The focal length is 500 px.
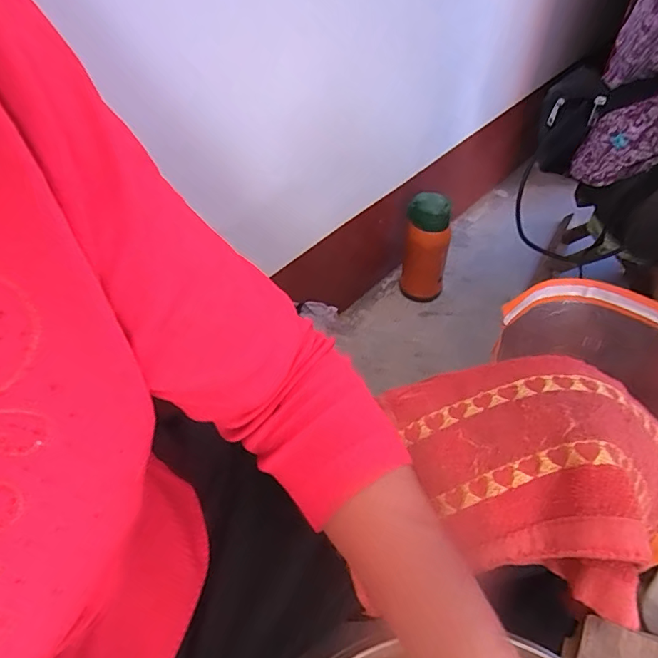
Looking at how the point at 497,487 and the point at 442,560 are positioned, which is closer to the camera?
the point at 442,560

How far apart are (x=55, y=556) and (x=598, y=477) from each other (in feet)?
0.875

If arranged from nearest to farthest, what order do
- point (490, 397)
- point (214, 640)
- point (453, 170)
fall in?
point (490, 397) < point (214, 640) < point (453, 170)

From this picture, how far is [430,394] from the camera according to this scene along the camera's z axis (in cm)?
33.7

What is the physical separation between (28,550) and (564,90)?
2.699ft

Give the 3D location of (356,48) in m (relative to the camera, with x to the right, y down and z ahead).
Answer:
(0.038, -0.351, 0.635)

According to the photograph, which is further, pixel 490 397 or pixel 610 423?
pixel 490 397

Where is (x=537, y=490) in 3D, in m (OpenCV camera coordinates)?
(0.124, 0.096, 0.280)

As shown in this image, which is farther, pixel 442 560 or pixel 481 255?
pixel 481 255

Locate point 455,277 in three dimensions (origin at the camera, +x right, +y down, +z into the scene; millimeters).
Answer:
(262, -103, 996)

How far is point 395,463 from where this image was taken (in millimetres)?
266

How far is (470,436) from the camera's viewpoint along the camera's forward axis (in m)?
0.302

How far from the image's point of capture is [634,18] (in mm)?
598

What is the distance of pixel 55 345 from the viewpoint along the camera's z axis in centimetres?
19.5

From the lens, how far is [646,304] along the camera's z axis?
0.504 metres

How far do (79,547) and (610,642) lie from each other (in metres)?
0.325

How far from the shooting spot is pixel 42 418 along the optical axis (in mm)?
200

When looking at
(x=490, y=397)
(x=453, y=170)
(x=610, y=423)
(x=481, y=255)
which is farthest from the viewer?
(x=481, y=255)

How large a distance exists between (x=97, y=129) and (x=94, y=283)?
0.054 m

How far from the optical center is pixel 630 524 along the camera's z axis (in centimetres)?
24.6

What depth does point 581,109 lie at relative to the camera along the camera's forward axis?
0.655 meters

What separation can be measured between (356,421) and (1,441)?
0.160 metres

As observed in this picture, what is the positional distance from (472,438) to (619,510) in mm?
88
